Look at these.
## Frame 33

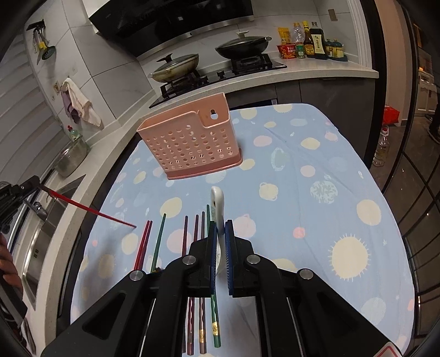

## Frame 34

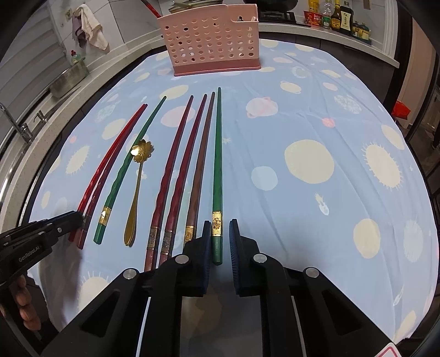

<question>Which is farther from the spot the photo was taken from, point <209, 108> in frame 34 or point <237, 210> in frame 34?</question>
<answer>Point <209, 108> in frame 34 is more distant.</answer>
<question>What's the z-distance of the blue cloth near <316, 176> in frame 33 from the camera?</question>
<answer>Looks like 0.278 m.</answer>
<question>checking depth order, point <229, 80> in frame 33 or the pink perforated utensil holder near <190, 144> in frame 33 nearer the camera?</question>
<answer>The pink perforated utensil holder near <190, 144> in frame 33 is closer to the camera.</answer>
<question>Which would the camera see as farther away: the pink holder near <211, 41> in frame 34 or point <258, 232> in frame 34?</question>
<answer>The pink holder near <211, 41> in frame 34 is further.</answer>
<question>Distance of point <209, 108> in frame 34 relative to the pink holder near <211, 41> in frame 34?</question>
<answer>Around 0.164 m.</answer>
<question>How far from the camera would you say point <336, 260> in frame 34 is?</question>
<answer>0.097 m from the camera.</answer>
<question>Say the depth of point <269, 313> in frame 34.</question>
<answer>Somewhere near 0.045 m.</answer>
